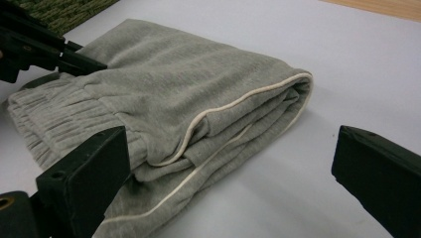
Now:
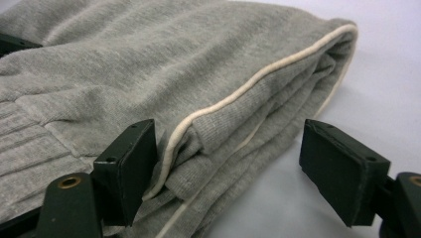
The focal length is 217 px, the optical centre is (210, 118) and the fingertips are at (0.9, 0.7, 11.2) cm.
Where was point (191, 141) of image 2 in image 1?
[202, 127]
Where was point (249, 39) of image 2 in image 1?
[247, 75]
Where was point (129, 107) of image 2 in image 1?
[166, 109]
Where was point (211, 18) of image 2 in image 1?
[224, 59]
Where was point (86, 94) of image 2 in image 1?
[140, 99]
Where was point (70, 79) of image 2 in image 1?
[130, 90]
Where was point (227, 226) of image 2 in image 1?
[221, 190]
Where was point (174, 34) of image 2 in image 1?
[198, 66]
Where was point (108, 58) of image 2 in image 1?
[156, 78]
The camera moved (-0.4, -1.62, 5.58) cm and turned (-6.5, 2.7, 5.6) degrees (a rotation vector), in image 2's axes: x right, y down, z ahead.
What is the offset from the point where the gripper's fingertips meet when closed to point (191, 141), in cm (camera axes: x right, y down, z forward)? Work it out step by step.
Same point in image 1: (202, 127)
Lens distortion: small
With the camera's turn undone = (202, 127) rotated by (6.5, -2.7, -5.6) degrees = (191, 104)
Disparity in y = 104 - 141 = -37 px
Pixels from centre = 104 - 118 = -14 px
Depth = (focal length * move down - pixels from centre * move ahead) / disparity = (217 * (-1.62) - (-14) * 5.58) / (-37) = (-351.54 - (-78.12)) / (-37) = -273.42 / (-37) = 7.4 cm
Right of the camera = (x - centre x) * depth / focal length = (191 - 210) * 7.4 / 217 = -0.6 cm
Down from the camera = (y - centre y) * depth / focal length = (141 - 118) * 7.4 / 217 = 0.8 cm
From the fingertips = (right, down, depth) - fingertips = (-0.6, 0.8, 7.4) - (0.9, 0.7, 11.2) = (-1.5, 0.1, -3.8) cm
If I closed now, would that point be between the fingertips? maybe
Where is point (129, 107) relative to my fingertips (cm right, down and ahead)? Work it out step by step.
Same point in image 1: (166, 109)
Lens distortion: small
With the camera's turn undone = (166, 109) rotated by (6.5, -2.7, -5.6) degrees = (153, 89)
Disparity in x = 153 - 129 = 24 px
Pixels from centre = 153 - 210 = -57 px
Depth = (focal length * move right - pixels from centre * move ahead) / disparity = (217 * (-0.4) - (-57) * 5.58) / 24 = (-86.8 - (-318.06)) / 24 = 231.26 / 24 = 9.6 cm
Right of the camera = (x - centre x) * depth / focal length = (129 - 210) * 9.6 / 217 = -3.6 cm
Down from the camera = (y - centre y) * depth / focal length = (107 - 118) * 9.6 / 217 = -0.5 cm
From the fingertips = (right, down, depth) - fingertips = (-3.6, -0.5, 9.6) - (0.9, 0.7, 11.2) = (-4.5, -1.2, -1.6) cm
If I closed now, would that point be between the fingertips? maybe
